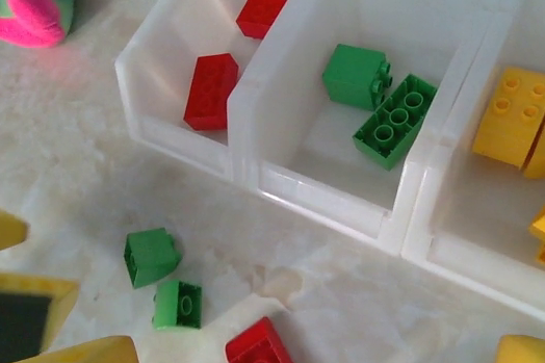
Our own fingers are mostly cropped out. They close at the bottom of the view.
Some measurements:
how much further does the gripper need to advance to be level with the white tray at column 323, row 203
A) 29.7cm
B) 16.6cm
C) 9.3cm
B
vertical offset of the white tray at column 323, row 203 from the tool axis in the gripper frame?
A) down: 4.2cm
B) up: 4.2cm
A
